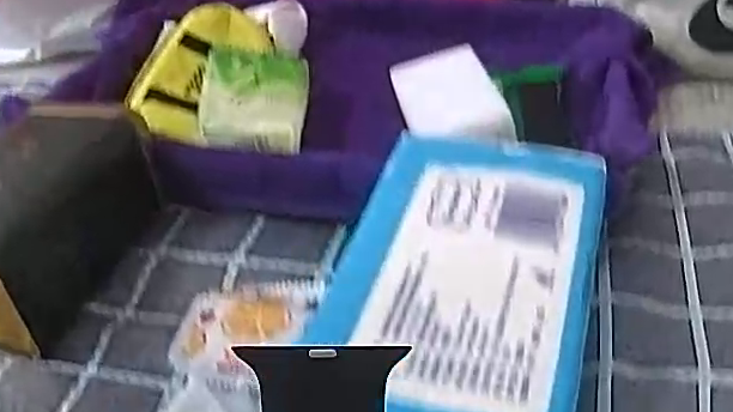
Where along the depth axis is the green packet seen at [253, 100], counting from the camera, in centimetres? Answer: 38.9 centimetres
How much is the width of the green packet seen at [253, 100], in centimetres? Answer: 5.8 centimetres
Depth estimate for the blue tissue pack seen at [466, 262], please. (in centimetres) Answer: 24.9 centimetres
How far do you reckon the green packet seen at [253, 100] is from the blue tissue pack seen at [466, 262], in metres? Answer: 0.187 metres
